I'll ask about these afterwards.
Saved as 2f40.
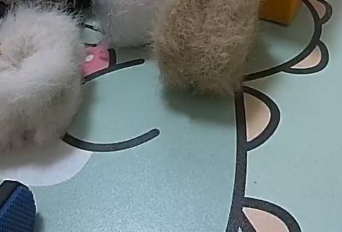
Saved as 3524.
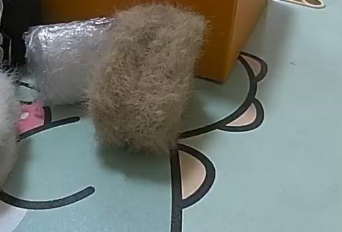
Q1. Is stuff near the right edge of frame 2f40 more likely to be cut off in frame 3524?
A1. No

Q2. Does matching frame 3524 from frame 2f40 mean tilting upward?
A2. Yes

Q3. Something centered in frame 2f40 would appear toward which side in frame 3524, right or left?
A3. Left

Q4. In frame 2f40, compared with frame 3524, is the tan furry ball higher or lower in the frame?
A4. Higher

